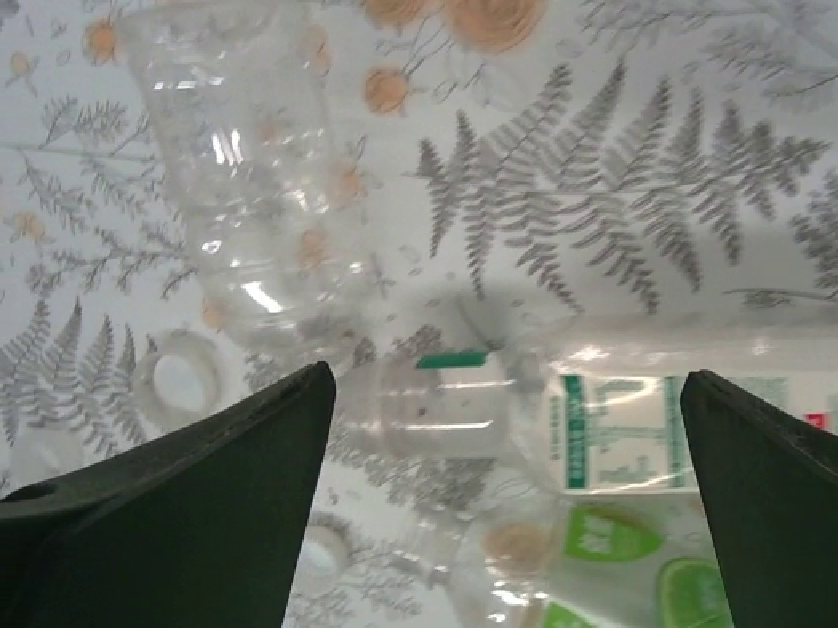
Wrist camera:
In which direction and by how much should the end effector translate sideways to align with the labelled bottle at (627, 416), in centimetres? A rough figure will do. For the labelled bottle at (627, 416): 4 centimetres right.
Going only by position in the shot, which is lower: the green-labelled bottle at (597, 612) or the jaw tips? In the shot, the green-labelled bottle at (597, 612) appears lower than the jaw tips.
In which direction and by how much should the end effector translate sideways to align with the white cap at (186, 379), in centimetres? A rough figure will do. For the white cap at (186, 379): 16 centimetres left.
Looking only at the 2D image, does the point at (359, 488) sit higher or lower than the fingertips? In the 2D image, the point at (359, 488) appears lower than the fingertips.
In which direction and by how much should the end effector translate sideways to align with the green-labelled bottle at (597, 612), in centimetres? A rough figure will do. For the green-labelled bottle at (597, 612): 3 centimetres right.
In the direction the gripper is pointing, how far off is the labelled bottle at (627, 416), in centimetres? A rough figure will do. 2 centimetres ahead.
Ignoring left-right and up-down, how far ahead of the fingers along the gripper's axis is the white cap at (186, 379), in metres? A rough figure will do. Approximately 0.09 metres.
